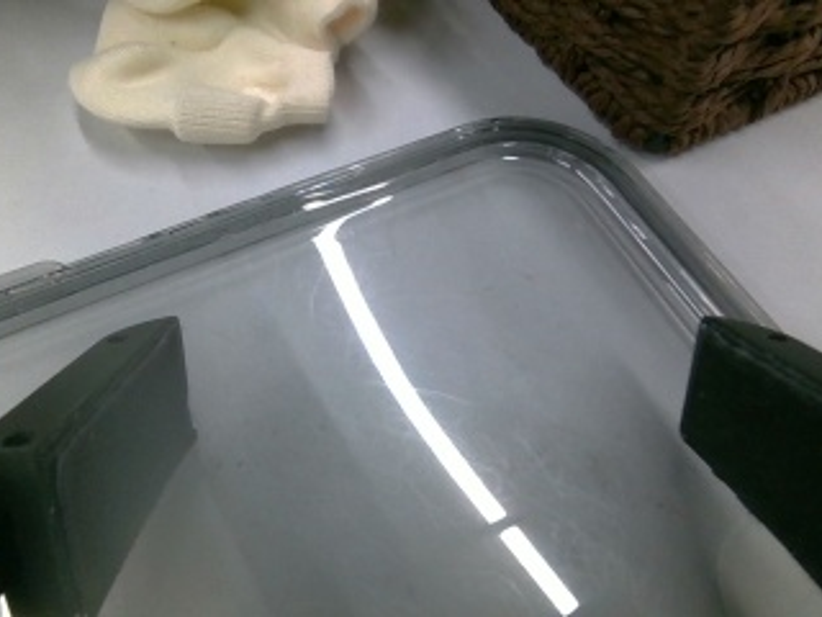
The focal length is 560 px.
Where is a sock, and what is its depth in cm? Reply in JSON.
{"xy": [211, 65], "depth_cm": 14.0}
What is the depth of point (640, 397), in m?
0.11
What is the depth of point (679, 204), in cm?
12.9
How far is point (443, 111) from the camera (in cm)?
14.5
